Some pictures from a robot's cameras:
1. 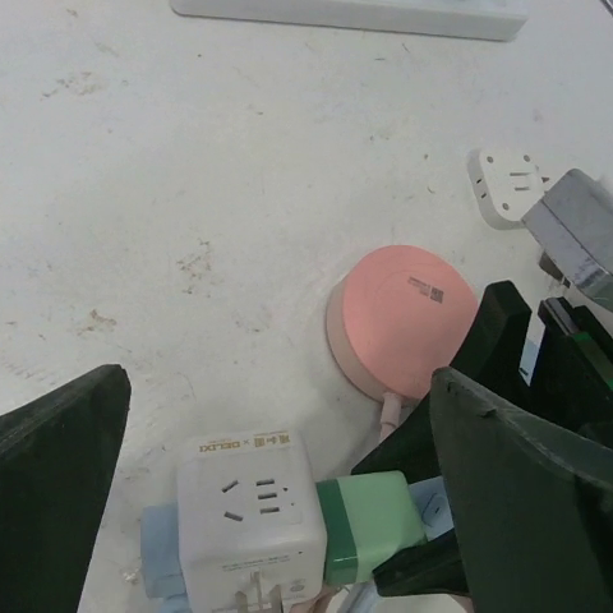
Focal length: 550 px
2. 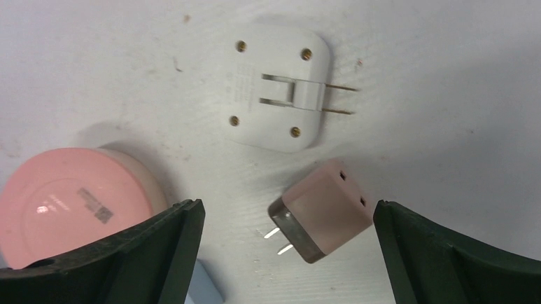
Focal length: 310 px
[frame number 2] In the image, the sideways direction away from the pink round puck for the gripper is right.
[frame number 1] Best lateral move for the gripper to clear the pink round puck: left.
